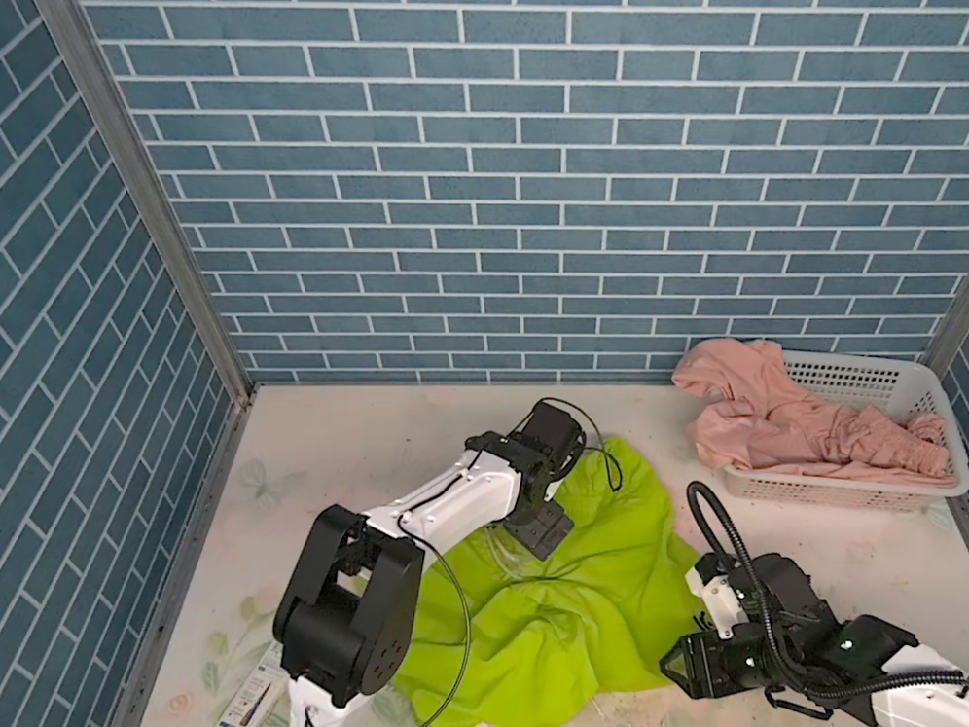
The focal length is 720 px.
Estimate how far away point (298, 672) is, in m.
0.58
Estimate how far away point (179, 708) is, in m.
0.89
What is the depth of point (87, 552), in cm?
87.8
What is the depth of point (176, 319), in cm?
109.6
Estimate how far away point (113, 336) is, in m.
0.94
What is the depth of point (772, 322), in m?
1.18
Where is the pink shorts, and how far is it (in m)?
(745, 412), 1.102 m
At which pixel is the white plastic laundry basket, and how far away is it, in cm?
(908, 387), 114.9 cm
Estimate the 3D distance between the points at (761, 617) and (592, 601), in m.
0.30
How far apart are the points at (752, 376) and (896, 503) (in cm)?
28.6
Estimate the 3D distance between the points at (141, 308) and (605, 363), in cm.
71.9
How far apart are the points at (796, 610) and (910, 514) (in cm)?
52.5
